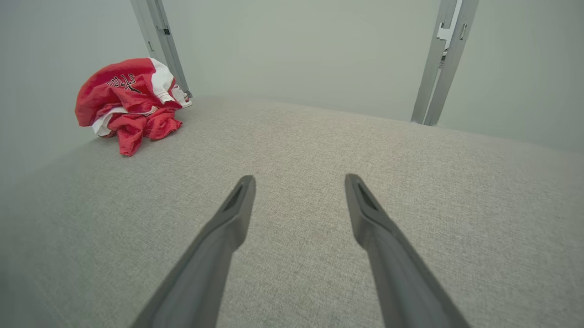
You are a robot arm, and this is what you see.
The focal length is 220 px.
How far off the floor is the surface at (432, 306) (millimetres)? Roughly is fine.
roughly 128 millimetres
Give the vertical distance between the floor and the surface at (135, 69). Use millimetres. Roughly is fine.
roughly 95 millimetres
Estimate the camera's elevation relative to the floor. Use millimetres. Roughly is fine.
roughly 193 millimetres
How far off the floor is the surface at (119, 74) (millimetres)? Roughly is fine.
roughly 93 millimetres
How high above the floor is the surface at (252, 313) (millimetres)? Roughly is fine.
roughly 0 millimetres
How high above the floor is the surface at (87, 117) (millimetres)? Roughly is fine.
roughly 44 millimetres
